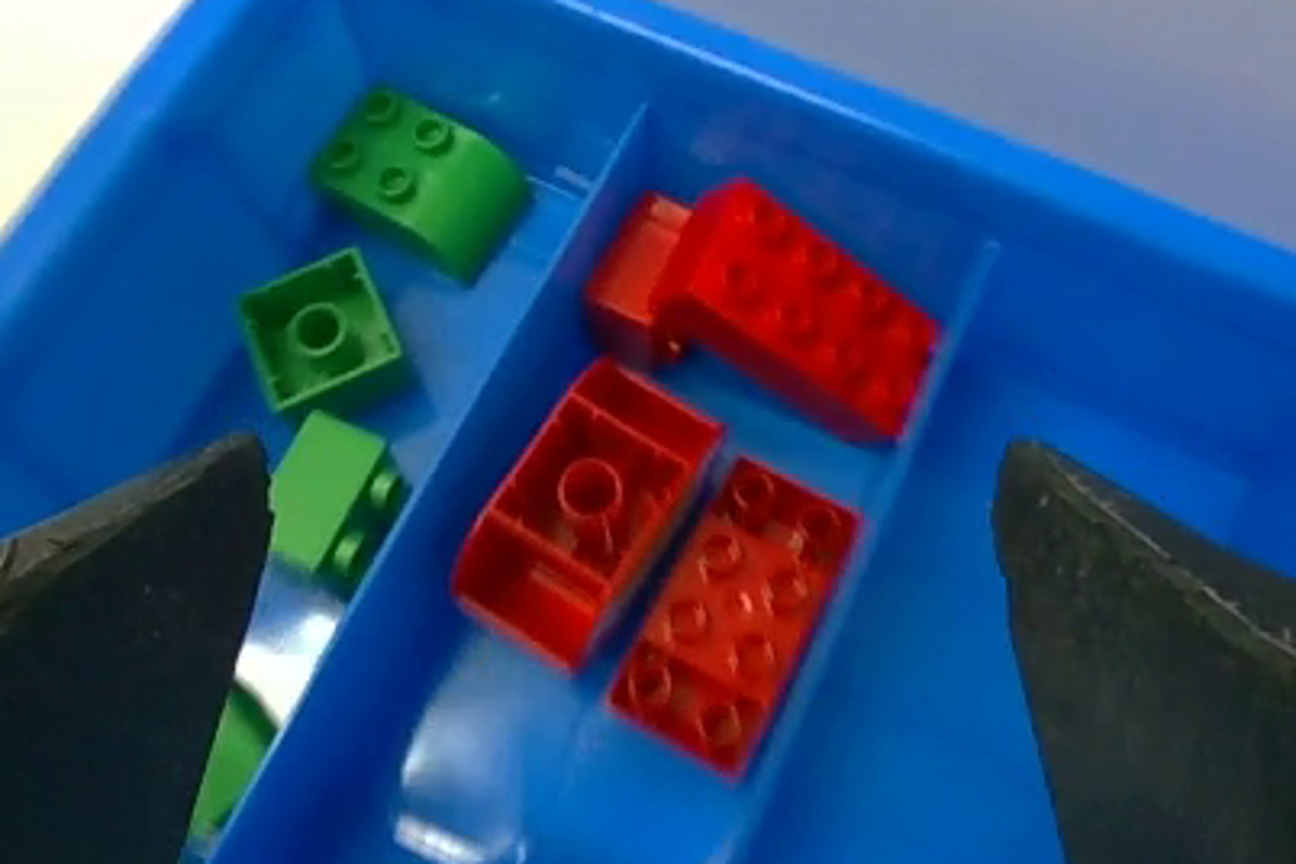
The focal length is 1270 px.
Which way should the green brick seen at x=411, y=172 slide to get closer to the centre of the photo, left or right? Right
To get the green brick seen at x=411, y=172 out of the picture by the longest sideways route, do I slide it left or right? Right
